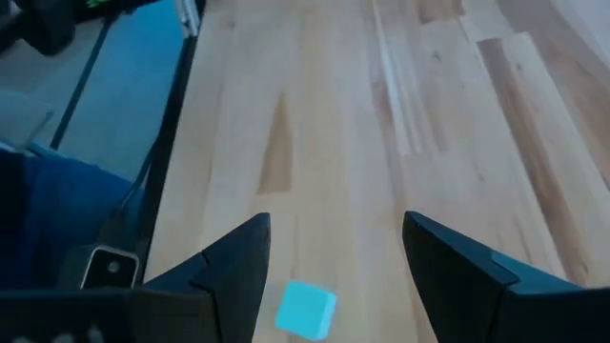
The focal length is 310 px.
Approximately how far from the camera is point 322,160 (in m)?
0.273

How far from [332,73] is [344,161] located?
0.104 meters

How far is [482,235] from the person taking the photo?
21.4cm

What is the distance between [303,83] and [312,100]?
0.026 metres

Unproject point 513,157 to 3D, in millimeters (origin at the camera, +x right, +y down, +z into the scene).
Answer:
(153, -11, 232)

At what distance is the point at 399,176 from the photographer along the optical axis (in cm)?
24.8

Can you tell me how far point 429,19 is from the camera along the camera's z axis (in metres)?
0.317

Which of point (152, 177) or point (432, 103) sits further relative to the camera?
point (152, 177)

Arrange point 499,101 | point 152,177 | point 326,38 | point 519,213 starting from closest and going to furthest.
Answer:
point 519,213
point 499,101
point 152,177
point 326,38

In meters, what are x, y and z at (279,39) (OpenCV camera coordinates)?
(-0.037, -0.156, 0.360)

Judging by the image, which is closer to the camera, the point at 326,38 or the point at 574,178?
the point at 574,178

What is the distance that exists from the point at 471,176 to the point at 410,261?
16.5 centimetres

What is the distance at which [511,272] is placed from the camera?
0.064 metres

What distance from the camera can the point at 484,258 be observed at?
0.230 feet

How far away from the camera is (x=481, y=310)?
65 mm

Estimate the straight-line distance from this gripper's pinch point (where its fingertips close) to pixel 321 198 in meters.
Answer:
0.147

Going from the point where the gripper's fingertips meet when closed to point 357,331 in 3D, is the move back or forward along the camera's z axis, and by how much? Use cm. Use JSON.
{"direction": "forward", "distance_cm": 9.7}

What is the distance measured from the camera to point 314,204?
0.256 metres

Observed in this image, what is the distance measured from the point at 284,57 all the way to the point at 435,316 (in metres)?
0.317

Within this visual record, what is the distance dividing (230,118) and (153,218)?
123 millimetres

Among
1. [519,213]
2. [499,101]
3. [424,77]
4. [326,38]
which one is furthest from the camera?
[326,38]

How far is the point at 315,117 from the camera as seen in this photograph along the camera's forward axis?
29.6cm

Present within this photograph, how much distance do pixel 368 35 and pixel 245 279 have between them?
1.031 feet

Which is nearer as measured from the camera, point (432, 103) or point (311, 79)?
point (432, 103)

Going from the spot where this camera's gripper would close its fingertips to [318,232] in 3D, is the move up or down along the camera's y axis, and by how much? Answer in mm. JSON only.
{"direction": "down", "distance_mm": 29}

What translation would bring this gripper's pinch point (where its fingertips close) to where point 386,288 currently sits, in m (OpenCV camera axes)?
(0.042, 0.062, 0.105)

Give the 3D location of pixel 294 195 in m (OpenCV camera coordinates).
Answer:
(-0.014, 0.020, 0.264)
